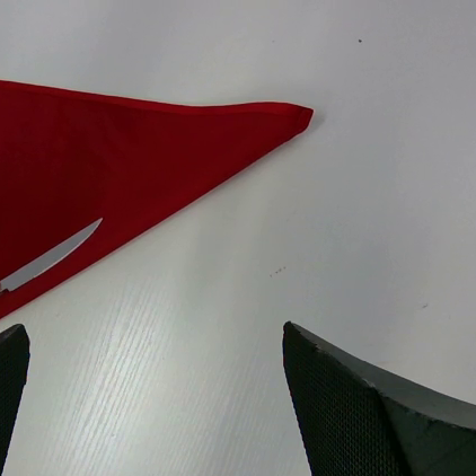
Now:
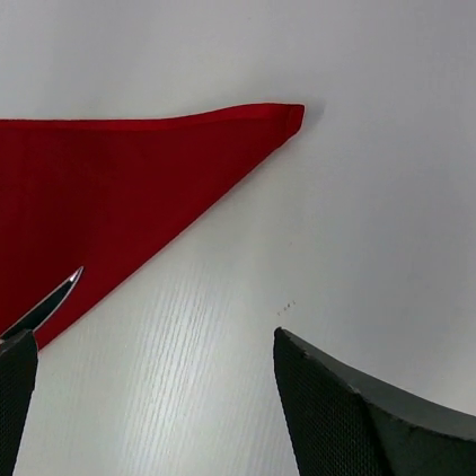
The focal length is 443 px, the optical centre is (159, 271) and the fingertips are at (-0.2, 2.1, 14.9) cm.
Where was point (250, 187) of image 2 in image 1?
[260, 170]
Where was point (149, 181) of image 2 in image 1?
[170, 155]
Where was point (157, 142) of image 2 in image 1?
[183, 124]
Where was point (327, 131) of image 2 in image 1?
[328, 135]
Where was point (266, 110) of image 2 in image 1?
[284, 109]
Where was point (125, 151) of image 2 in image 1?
[152, 128]
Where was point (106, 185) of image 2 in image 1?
[129, 155]
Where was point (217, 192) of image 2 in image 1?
[230, 171]
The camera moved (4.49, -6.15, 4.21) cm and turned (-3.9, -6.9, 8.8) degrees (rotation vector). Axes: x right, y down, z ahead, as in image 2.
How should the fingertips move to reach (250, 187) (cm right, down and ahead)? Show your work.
Same point in image 1: (260, 170)
Lens distortion: small
Corrected for the turn = (260, 170) rotated by (3.9, 6.9, -8.8) degrees = (300, 114)
Shift in y = 114 - 187 = -73 px
Pixels from centre = 114 - 271 = -157 px
Depth = (focal length * move down - pixels from centre * move ahead) / shift = (443 * (-6.15) - (-157) * 4.21) / (-73) = (-2724.45 - (-660.97)) / (-73) = -2063.48 / (-73) = 28.3 cm
Right of the camera = (x - centre x) * depth / focal length = (250 - 159) * 28.3 / 443 = 5.8 cm
Down from the camera = (y - centre y) * depth / focal length = (187 - 271) * 28.3 / 443 = -5.4 cm
Offset = (right, down, depth) - fingertips = (5.8, -5.4, 28.3) - (-0.2, 2.1, 14.9) = (6.0, -7.5, 13.4) cm
Between the fingers? no
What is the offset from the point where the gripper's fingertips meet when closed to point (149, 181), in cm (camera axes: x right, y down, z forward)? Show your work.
Same point in image 1: (170, 155)
Lens distortion: small
Corrected for the turn = (170, 155) rotated by (3.9, 6.9, -8.8) degrees = (204, 117)
Shift in y = 117 - 181 = -64 px
Pixels from centre = 117 - 271 = -154 px
Depth = (focal length * move down - pixels from centre * move ahead) / shift = (443 * (-6.15) - (-154) * 4.21) / (-64) = (-2724.45 - (-648.34)) / (-64) = -2076.11 / (-64) = 32.4 cm
Right of the camera = (x - centre x) * depth / focal length = (149 - 159) * 32.4 / 443 = -0.7 cm
Down from the camera = (y - centre y) * depth / focal length = (181 - 271) * 32.4 / 443 = -6.6 cm
Offset = (right, down, depth) - fingertips = (-0.7, -6.6, 32.4) - (-0.2, 2.1, 14.9) = (-0.5, -8.7, 17.5) cm
Between the fingers? no
